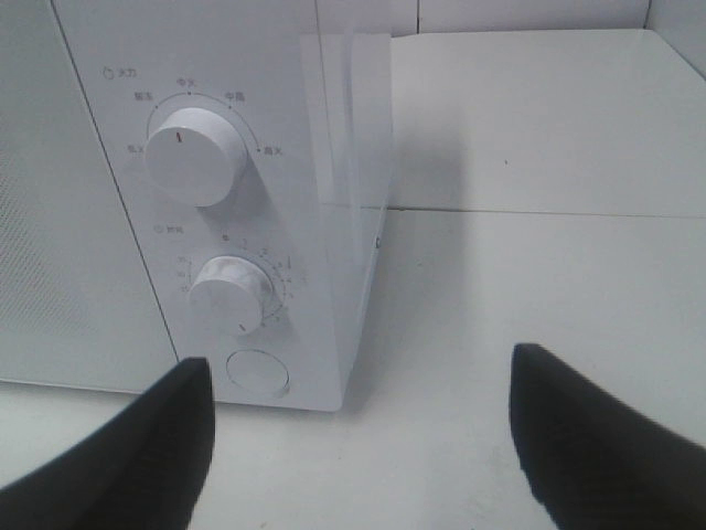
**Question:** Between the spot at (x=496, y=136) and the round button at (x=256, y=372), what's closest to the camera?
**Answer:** The round button at (x=256, y=372).

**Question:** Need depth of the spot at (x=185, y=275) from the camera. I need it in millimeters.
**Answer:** 270 millimeters.

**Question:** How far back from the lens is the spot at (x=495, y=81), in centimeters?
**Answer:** 78.2 centimeters.

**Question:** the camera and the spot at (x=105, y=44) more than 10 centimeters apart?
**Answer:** Yes.

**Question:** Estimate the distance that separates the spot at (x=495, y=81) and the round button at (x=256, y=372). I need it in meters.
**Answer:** 0.618 meters.

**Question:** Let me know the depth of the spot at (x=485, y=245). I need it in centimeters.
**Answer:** 46.5 centimeters.

